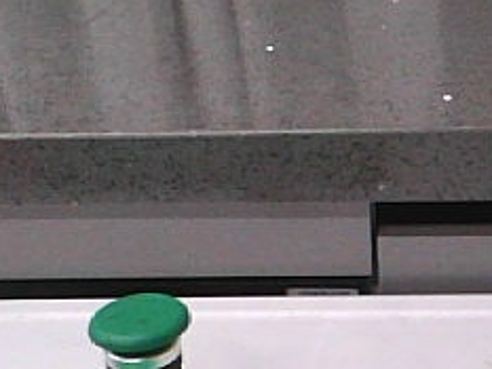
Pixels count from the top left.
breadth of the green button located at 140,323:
3.7 cm
